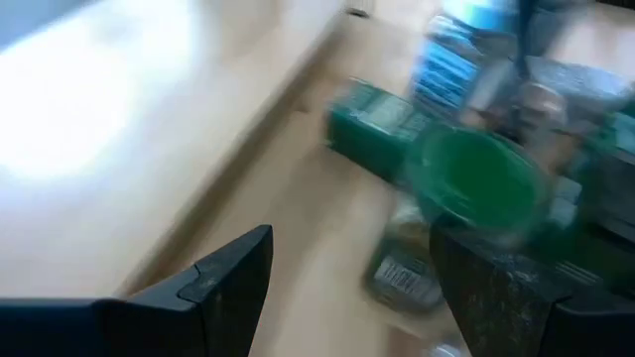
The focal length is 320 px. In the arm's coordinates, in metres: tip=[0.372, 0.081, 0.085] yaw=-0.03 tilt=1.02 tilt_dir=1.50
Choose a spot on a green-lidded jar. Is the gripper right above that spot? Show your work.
Green-lidded jar: at (476, 178)
Spot straight below the gripper: (329, 314)
Offset right in the image: about 0.045 m
Offset up in the image: about 0.018 m
Image right, in the arm's axes = (cos(yaw), sin(yaw)) = (cos(-0.03), sin(-0.03)) = (1.000, -0.030)
Image up, in the arm's axes = (-sin(yaw), cos(yaw)) = (0.030, 1.000)
Move = offset right * image right + offset up * image up = 0.045 * (1.000, -0.030) + 0.018 * (0.030, 1.000) = (0.046, 0.017) m
Goal = tip + move = (0.372, 0.081) + (0.046, 0.017) = (0.418, 0.098) m
Length of the move = sqrt(0.046^2 + 0.017^2) = 0.049 m
Lined up (within 0.02 m)? 0.049 >= 0.02, so no
